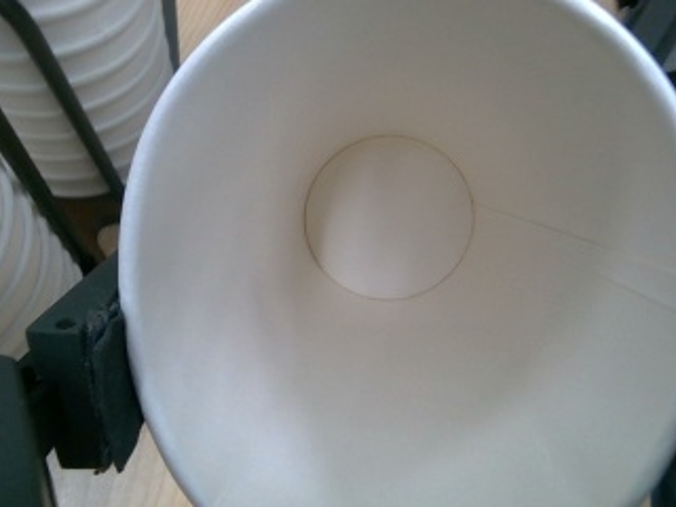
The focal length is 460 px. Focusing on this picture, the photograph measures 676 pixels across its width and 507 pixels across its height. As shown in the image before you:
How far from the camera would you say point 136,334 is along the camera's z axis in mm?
69

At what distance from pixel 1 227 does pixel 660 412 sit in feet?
0.518

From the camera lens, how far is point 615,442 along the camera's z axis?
0.241 feet

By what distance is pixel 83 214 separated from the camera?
0.210 meters

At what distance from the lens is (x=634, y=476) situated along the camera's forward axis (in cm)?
6.9

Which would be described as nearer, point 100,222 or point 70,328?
point 70,328

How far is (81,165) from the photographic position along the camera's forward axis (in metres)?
0.191

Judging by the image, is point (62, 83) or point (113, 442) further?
point (62, 83)

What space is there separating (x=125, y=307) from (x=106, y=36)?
12.4 centimetres

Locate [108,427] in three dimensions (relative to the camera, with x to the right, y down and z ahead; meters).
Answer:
(-0.034, 0.026, 0.066)

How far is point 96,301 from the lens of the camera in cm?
6.8

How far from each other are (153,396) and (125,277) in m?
0.019

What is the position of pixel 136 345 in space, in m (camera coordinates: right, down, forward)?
(-0.031, 0.014, 0.069)

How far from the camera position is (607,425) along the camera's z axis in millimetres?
76

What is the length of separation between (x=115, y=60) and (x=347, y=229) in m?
0.102

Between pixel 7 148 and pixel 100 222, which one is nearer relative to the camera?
pixel 7 148

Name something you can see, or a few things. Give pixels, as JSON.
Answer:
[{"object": "cup", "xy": [402, 263]}]

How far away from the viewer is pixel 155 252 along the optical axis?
71 millimetres
